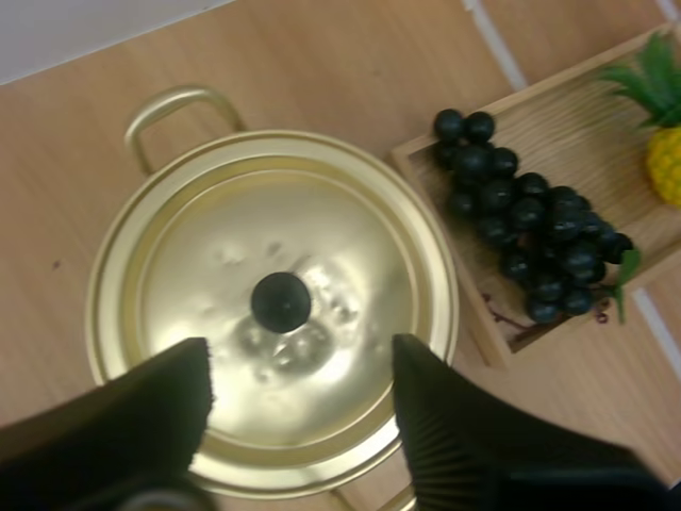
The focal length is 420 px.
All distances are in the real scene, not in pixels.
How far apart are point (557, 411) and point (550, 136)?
19.9 centimetres

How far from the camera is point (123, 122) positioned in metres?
0.266

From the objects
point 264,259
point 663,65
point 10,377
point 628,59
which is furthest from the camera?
point 628,59

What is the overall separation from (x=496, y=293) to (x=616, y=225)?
0.112 m

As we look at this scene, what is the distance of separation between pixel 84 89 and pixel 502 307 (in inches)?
12.29

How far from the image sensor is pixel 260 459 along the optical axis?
7.37 inches

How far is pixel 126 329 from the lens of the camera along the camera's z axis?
0.186 metres

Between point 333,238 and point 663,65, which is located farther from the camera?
point 663,65

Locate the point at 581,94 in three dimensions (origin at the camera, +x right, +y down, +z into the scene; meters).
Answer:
(0.180, -0.124, 0.316)

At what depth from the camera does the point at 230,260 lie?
19.6 cm

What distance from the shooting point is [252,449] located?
188mm

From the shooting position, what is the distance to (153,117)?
0.184 meters

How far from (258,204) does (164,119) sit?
120mm

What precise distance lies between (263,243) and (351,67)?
16.9cm

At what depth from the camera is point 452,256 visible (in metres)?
0.265

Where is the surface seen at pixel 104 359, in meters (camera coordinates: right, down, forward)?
(-0.108, 0.047, 0.182)

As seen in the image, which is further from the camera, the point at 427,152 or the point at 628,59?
the point at 628,59

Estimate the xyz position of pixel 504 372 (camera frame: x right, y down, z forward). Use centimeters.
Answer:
(10.9, 8.2, 28.7)

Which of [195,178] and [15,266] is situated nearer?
[195,178]

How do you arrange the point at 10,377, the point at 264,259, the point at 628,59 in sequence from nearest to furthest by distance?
the point at 264,259 < the point at 10,377 < the point at 628,59

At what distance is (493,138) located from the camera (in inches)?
11.76

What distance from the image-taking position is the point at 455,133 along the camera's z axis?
260mm

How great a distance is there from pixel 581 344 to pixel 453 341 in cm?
15.1
